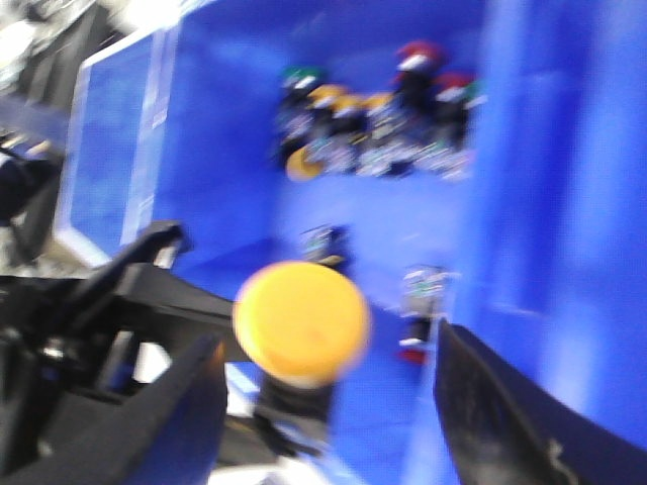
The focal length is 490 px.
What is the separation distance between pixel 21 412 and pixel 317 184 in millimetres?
414

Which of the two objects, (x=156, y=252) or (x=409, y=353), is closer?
(x=156, y=252)

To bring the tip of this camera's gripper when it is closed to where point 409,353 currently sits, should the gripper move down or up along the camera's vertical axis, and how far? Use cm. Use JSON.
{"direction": "down", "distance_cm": 6.3}

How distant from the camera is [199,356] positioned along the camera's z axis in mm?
100

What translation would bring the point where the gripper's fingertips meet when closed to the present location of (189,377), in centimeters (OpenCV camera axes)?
(-2.6, -0.5, -2.6)

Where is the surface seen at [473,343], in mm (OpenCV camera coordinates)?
(30, 23, 102)

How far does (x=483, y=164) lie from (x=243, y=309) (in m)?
0.122

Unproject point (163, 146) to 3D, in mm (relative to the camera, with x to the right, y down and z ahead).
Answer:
(-176, -92, 534)

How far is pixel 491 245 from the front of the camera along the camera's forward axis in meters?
0.204

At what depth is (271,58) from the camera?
0.578 metres

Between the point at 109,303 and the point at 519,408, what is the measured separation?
176mm

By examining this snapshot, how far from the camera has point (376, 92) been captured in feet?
1.626

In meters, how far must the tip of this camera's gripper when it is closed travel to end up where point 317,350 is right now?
0.013

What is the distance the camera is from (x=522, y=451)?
0.069m

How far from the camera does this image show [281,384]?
5.93 inches

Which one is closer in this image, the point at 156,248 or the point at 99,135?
the point at 156,248

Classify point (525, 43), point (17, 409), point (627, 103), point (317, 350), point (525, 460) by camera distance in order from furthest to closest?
point (525, 43) → point (17, 409) → point (627, 103) → point (317, 350) → point (525, 460)

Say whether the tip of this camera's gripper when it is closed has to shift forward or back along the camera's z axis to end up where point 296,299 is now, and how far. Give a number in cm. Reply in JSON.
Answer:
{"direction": "forward", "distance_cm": 2.1}

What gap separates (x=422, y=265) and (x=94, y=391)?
0.963 ft

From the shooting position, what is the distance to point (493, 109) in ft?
0.667

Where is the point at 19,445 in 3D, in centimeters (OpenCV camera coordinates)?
(-11.0, 7.6, 17.8)

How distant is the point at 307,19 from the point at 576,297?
1.375 feet

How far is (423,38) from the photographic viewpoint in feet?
1.498

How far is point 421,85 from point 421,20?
0.221 ft

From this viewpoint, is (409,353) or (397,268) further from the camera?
(397,268)

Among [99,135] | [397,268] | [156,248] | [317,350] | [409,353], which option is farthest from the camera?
[99,135]

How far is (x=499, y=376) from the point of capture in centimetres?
8.9
